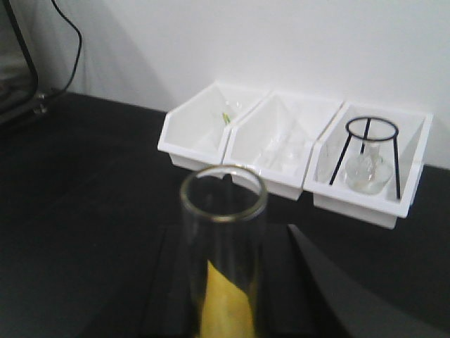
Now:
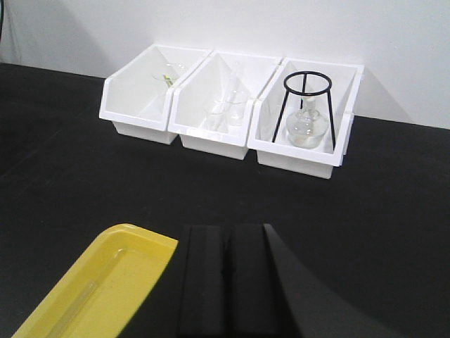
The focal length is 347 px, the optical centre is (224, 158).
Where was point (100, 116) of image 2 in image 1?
[159, 147]
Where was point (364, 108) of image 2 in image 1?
[432, 157]
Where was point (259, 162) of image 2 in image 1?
[315, 205]
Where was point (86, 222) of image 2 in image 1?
[137, 251]
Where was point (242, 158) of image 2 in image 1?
[296, 198]
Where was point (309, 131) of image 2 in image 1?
[370, 176]
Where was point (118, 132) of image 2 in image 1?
[173, 163]
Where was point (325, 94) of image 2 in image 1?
[391, 140]
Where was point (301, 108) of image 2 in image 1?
[362, 152]
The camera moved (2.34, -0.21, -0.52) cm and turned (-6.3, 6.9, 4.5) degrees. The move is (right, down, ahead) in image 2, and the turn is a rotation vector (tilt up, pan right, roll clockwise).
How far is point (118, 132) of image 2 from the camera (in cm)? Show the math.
Match in image 1: (173, 163)
Lens distortion: small
With the camera's turn undone = (173, 163) rotated by (6.3, -6.9, -4.5) degrees = (128, 130)
Disparity in x = 128 - 118 = 10 px
Pixels from centre = 128 - 224 = -96 px
Depth = (focal length * move right - pixels from centre * move ahead) / disparity = (347 * 2.34 - (-96) * (-0.52)) / 10 = (811.98 - 49.92) / 10 = 762.06 / 10 = 76.2 cm
